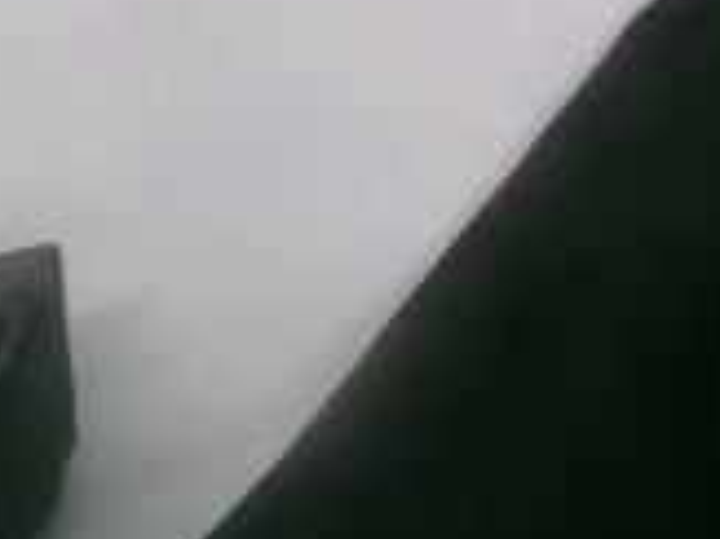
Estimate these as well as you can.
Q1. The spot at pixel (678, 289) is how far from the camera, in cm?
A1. 10.1

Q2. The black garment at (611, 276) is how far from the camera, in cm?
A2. 10.0

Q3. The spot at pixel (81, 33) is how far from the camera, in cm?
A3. 12.5

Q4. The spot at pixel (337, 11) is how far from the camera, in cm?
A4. 13.0

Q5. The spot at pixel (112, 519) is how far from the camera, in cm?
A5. 10.0

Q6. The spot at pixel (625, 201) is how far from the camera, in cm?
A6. 10.5

